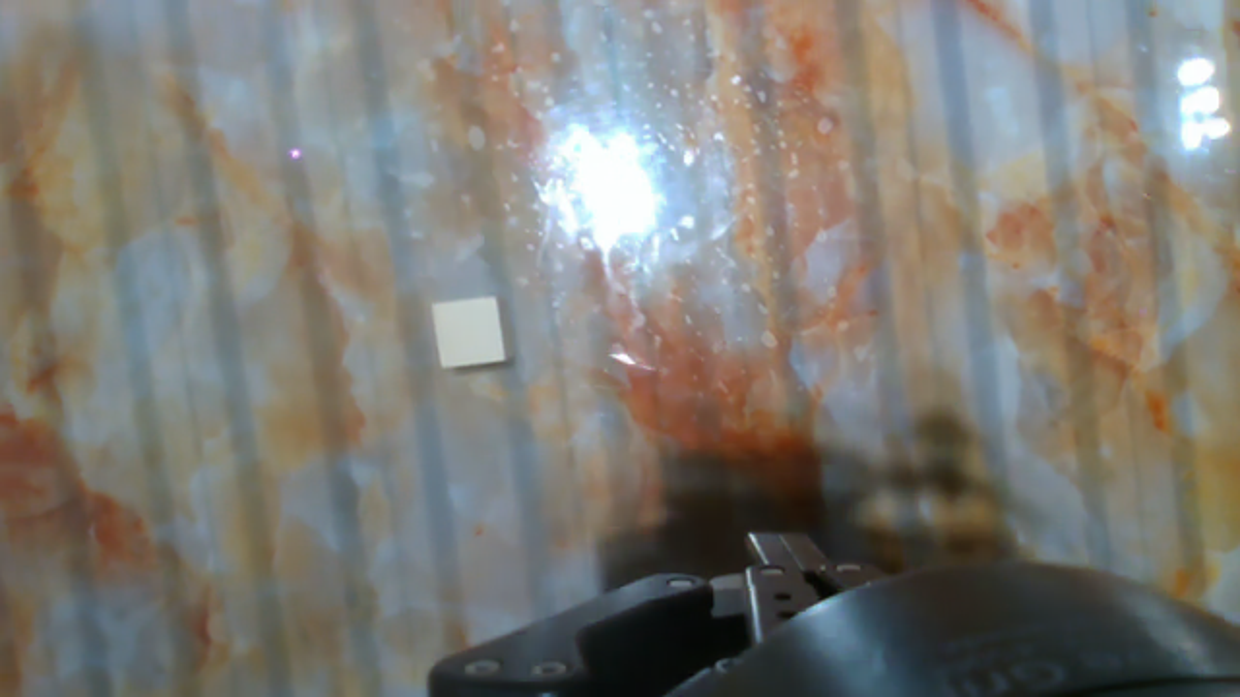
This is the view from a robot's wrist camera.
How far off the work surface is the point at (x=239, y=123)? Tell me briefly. Its height is 0.0 cm.
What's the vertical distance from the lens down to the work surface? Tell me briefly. The camera is at 42.6 cm.
